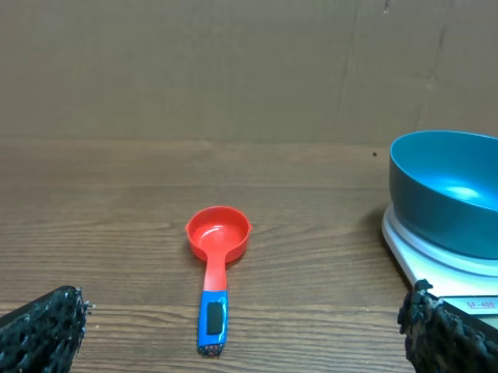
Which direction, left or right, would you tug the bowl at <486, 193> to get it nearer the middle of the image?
left
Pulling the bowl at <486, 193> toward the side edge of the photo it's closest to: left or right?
right
